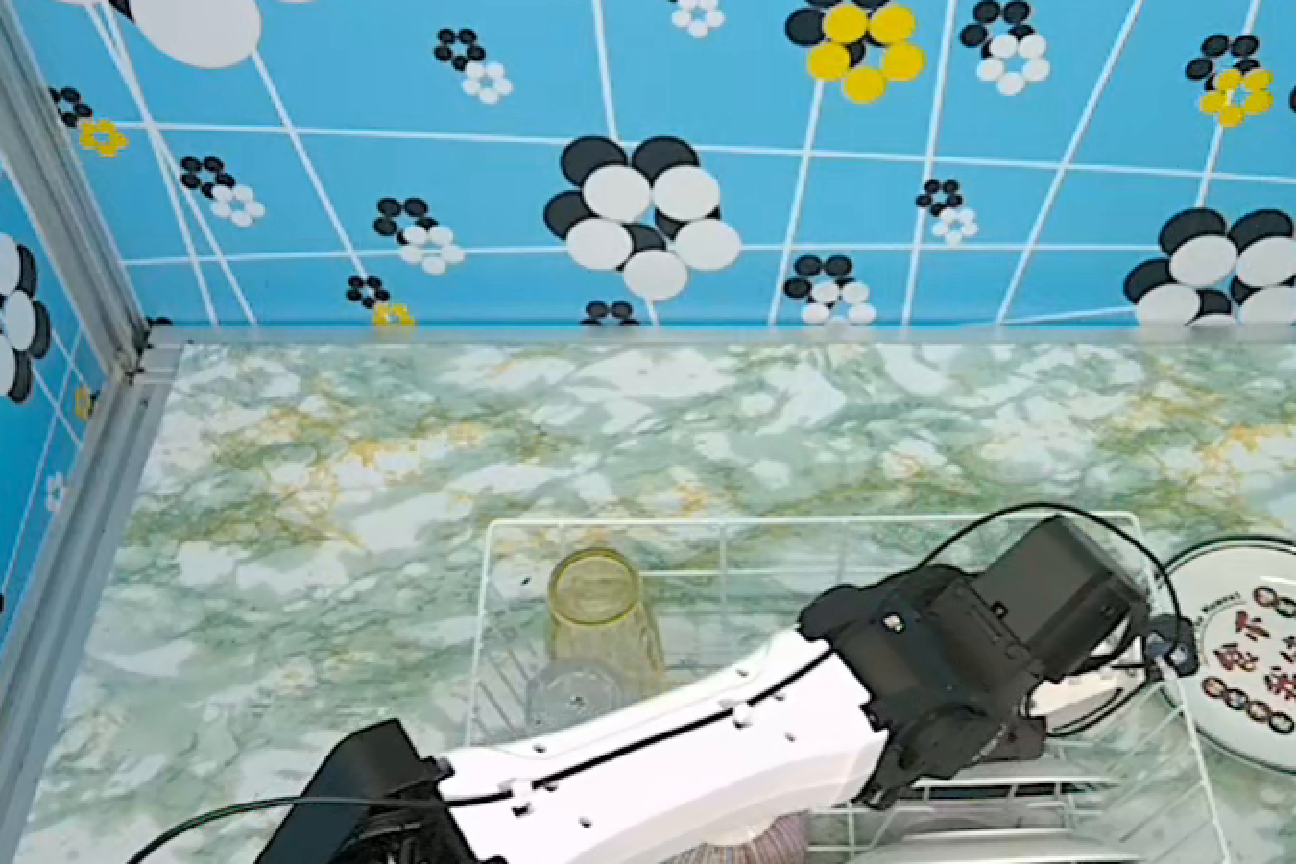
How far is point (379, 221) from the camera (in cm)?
118.1
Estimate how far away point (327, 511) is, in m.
1.116
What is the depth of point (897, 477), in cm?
113.2
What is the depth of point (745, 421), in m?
1.173
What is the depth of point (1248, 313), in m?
1.249
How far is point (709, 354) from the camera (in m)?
1.219
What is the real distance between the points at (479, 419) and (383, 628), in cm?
21.2
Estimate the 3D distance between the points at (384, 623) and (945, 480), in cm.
45.0
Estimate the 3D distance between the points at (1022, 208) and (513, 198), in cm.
42.2
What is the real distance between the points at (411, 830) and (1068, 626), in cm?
30.1
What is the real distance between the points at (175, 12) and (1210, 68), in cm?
76.9
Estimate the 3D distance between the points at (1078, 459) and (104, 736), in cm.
76.4
